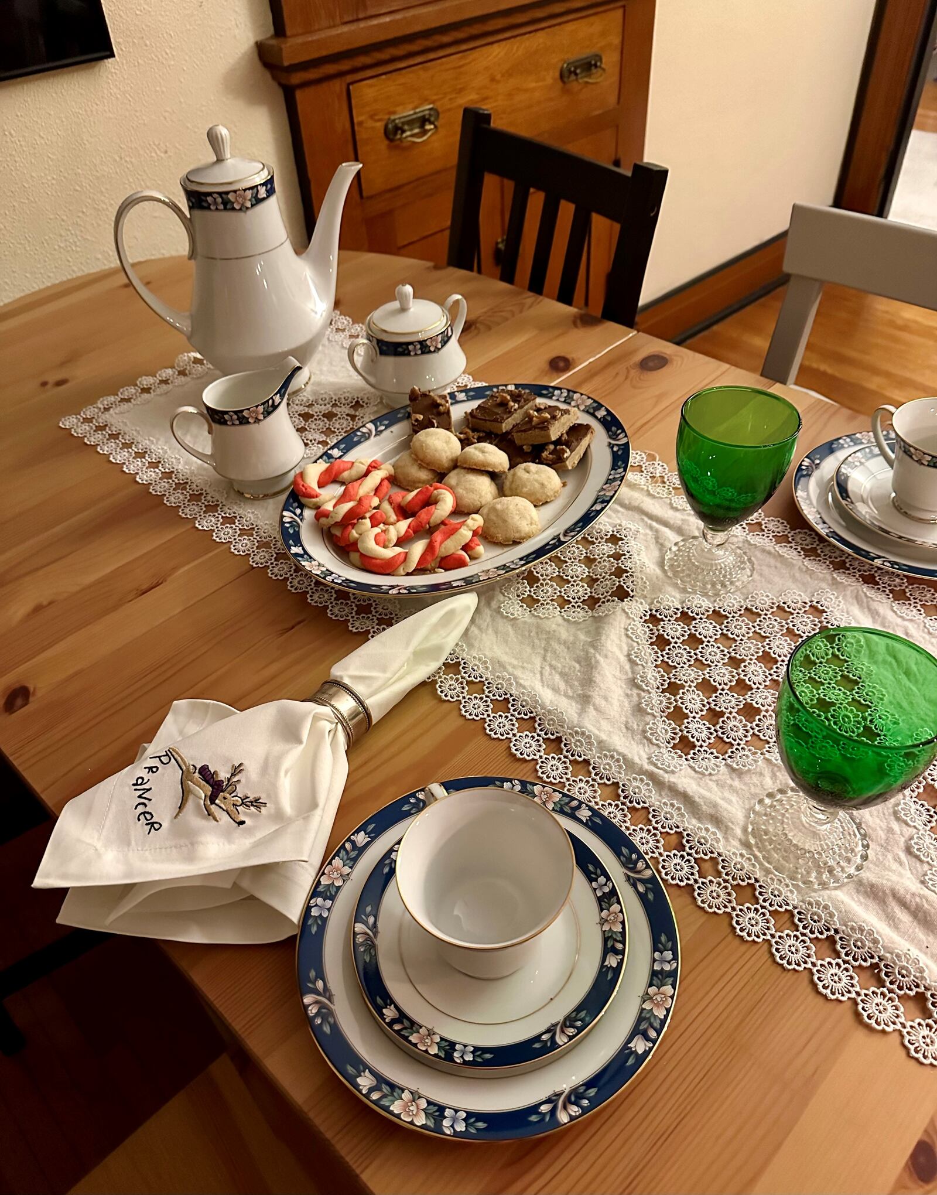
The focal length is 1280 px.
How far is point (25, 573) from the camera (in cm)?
113.4
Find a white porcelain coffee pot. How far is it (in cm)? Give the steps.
Location: (248, 263)
Edge pixels: (209, 129), (298, 380)
Size in pixels = √((298 - 209)² + (380 - 129)²) = 266 px
Real size ≈ 25.7 cm
Distance = focal length · real size / size in pixels = 1280 · 25.7 / 266 = 123.7 cm
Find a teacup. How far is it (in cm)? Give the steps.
Location: (484, 878)
Edge pixels: (484, 790), (486, 976)
Size in pixels = √((486 - 484)² + (976 - 790)²) = 186 px
Real size ≈ 11.4 cm
Distance = focal length · real size / size in pixels = 1280 · 11.4 / 186 = 78.5 cm
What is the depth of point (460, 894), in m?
0.792
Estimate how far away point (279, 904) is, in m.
0.816
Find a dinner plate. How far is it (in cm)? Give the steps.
Location: (508, 1091)
Edge pixels: (304, 998), (677, 987)
Size in pixels = √((677 - 304)² + (998 - 987)²) = 373 px
Real size ≈ 22.0 cm
Distance = focal length · real size / size in pixels = 1280 · 22.0 / 373 = 75.5 cm
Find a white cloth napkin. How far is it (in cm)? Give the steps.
Location: (231, 804)
Edge pixels: (62, 922), (475, 607)
Size in pixels = √((475 - 62)² + (922 - 607)²) = 519 px
Real size ≈ 34.6 cm
Distance = focal length · real size / size in pixels = 1280 · 34.6 / 519 = 85.3 cm
